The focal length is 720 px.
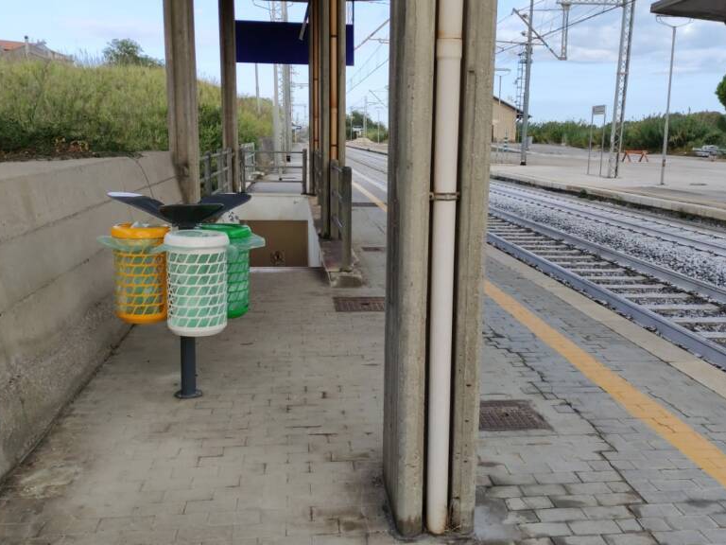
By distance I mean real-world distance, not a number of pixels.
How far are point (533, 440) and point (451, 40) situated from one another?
91.8 inches

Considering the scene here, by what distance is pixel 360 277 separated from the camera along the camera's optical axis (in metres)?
8.15

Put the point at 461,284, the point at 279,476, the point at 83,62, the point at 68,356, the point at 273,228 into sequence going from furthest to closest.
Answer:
the point at 83,62 > the point at 273,228 > the point at 68,356 > the point at 279,476 > the point at 461,284

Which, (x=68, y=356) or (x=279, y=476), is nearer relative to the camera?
(x=279, y=476)

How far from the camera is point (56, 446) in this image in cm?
394

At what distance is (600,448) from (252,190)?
1471 centimetres

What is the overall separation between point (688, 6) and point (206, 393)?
56.4ft

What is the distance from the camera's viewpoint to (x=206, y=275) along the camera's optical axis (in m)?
4.06

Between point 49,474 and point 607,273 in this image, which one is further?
point 607,273

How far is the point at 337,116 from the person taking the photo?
10.8 m

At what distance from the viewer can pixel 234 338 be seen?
5.98 m

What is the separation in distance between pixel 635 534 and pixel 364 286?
17.1 ft

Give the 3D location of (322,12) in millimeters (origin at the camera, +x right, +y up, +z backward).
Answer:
(-677, 4410, -12245)

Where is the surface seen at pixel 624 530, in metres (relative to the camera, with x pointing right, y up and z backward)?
(1.16, -1.14, -3.13)

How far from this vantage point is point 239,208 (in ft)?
52.0

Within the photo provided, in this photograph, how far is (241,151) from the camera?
16.9 meters

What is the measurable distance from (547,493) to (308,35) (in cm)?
1694

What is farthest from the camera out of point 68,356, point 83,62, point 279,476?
point 83,62

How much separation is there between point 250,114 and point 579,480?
3568 cm

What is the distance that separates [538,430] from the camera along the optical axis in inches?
165

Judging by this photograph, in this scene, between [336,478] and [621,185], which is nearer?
[336,478]

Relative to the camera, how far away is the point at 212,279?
408 cm

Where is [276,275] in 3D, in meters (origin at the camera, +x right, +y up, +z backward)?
(-1.03, -0.04, -8.62)
